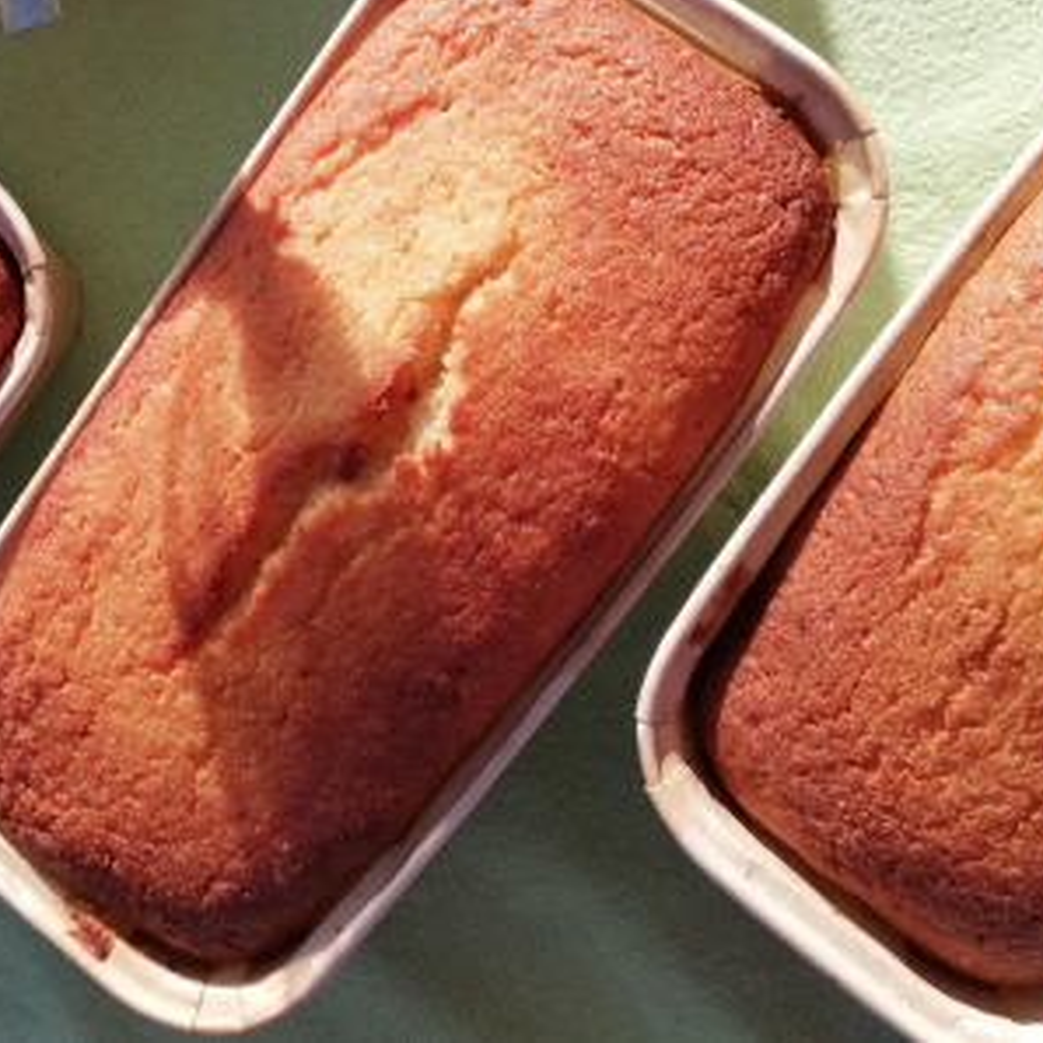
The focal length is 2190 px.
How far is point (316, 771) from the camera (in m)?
0.346
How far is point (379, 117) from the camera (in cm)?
35.5
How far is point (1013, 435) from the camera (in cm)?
32.3
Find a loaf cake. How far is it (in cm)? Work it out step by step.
Position in the image: (379, 456)
Opposite edges: (64, 883), (680, 43)
Size in the image = √((680 − 64)² + (883 − 43)²) = 1042 px
Real size ≈ 16.5 cm
Depth = focal length × real size ÷ size in the image = 2190 × 16.5 ÷ 1042 = 34.7 cm
